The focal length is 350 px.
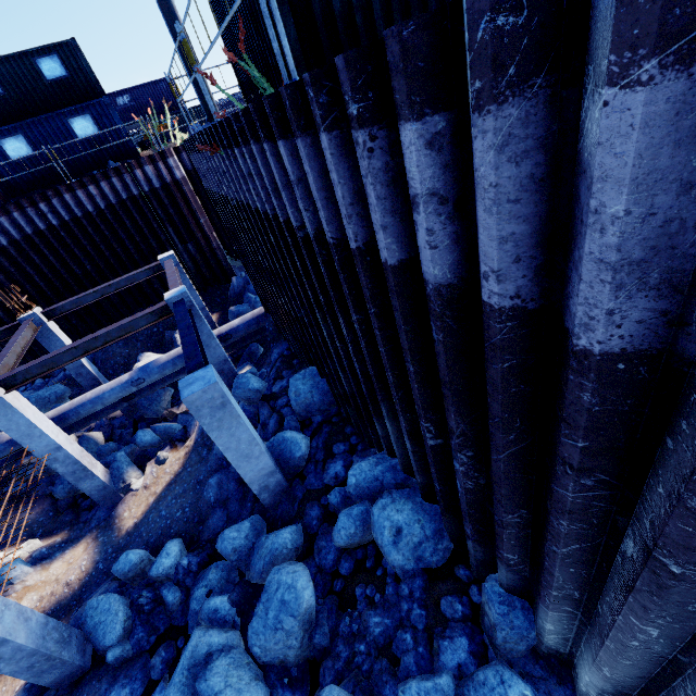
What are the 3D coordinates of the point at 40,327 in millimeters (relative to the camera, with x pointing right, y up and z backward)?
(-10994, 720, -12453)

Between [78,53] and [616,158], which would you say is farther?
[78,53]

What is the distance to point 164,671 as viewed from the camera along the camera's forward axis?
6.28 m

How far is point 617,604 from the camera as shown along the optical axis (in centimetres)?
221

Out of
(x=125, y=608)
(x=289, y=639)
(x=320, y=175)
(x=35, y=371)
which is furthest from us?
(x=35, y=371)

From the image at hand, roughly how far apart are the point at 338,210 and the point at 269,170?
1596 mm

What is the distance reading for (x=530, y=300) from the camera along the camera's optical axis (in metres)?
1.70

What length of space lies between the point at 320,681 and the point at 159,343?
53.0ft

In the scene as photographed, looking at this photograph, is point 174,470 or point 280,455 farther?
point 174,470

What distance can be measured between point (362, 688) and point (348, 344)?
14.3 feet

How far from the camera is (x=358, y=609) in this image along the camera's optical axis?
5.10m

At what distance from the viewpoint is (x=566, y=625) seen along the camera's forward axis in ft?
10.6

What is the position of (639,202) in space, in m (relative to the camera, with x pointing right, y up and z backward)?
(0.88, 0.44, -1.04)

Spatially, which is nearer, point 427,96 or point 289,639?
point 427,96

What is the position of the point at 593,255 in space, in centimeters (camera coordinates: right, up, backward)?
(86, 33, -122)

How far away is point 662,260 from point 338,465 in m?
6.76

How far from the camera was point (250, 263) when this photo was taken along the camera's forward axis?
31.2 feet

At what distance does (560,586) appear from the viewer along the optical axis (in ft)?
9.07

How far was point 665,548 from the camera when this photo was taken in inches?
62.6

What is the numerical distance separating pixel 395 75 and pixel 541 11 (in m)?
0.68

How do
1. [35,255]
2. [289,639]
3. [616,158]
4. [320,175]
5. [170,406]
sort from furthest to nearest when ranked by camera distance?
[35,255]
[170,406]
[289,639]
[320,175]
[616,158]

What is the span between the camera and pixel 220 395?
5.72m

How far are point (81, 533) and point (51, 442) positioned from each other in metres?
3.26
